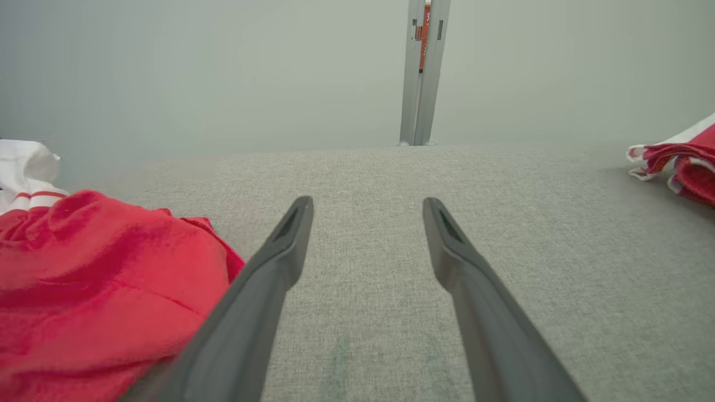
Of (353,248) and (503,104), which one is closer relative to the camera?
(353,248)

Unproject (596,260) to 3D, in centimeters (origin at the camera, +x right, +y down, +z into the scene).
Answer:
(17.0, 4.8, 18.6)

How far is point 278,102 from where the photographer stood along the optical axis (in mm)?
603

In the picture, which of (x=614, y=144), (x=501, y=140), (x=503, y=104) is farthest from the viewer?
(x=501, y=140)

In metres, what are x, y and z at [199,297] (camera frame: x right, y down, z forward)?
(-0.078, 0.052, 0.133)

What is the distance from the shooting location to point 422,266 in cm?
18.6

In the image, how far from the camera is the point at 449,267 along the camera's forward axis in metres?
0.078

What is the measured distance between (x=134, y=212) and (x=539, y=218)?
0.291 metres

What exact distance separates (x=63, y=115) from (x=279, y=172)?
26.05 inches

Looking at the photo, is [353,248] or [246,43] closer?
[353,248]

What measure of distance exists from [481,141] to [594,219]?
0.500 meters

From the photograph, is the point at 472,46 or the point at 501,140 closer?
the point at 472,46

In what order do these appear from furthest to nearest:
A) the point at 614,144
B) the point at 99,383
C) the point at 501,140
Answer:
the point at 501,140, the point at 614,144, the point at 99,383

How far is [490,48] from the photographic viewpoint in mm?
563

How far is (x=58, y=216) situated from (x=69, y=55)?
60.2 centimetres

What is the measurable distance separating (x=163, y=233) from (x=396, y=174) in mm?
211

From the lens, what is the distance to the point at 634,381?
0.126 metres

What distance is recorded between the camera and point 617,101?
644 millimetres

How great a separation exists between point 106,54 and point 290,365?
70.9 cm

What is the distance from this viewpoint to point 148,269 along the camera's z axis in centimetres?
14.6

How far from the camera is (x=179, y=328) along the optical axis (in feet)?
0.402

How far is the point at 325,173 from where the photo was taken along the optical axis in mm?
298

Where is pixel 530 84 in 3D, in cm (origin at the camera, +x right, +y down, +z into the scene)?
(39.5, -24.6, 61.0)
